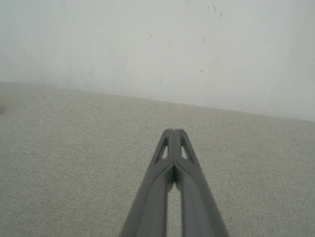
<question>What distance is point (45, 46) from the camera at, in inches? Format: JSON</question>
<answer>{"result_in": 24.3}</answer>
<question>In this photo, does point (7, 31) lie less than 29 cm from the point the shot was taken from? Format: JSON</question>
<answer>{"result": false}</answer>
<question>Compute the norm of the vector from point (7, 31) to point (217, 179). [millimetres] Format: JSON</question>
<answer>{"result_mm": 755}</answer>
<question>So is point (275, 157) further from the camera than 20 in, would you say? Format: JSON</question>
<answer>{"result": false}</answer>
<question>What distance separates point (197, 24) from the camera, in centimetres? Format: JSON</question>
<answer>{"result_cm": 47.7}</answer>
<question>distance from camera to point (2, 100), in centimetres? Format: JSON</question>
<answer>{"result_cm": 44.9}</answer>
